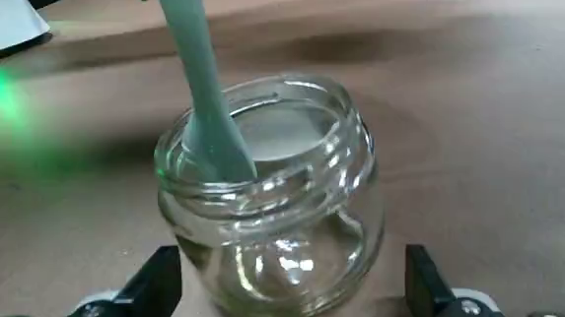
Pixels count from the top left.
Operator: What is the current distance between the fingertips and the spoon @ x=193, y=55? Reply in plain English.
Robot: From the end effector fingertips to the spoon @ x=193, y=55 it is 8.7 centimeters.
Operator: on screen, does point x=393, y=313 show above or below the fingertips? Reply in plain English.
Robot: Point x=393, y=313 appears below the fingertips in the image.
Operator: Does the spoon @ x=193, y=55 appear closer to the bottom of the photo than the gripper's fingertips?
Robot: No.
